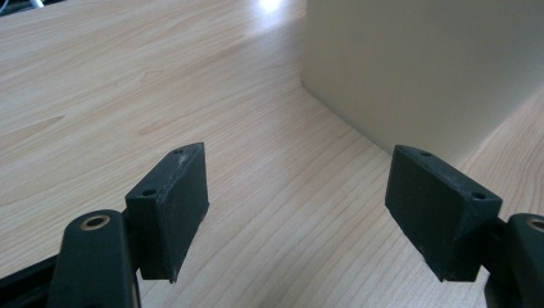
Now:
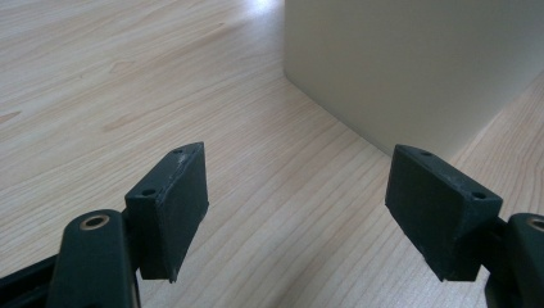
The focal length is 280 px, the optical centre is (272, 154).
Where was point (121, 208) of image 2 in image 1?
hidden
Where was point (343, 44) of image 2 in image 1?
[359, 60]
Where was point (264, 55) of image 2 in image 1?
[281, 65]
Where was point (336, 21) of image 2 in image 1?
[354, 39]
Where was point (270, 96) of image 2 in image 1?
[286, 104]
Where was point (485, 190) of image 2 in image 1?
[485, 190]
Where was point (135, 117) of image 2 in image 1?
[162, 122]
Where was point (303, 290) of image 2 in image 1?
[324, 280]
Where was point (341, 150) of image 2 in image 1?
[354, 156]
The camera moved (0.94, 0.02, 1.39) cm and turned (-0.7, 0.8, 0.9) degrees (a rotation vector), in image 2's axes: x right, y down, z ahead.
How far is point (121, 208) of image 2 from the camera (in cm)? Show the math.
Match in image 1: hidden, so can't triangulate
Depth by eye ≈ 14.7 cm
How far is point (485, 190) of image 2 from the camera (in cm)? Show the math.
Match in image 1: (485, 190)
Lens distortion: small
Corrected for the turn = (485, 190) rotated by (0.7, -0.8, -0.9) degrees = (479, 183)
Parallax in y = 183 − 190 = -7 px, too small to triangulate
Depth by eye ≈ 6.9 cm
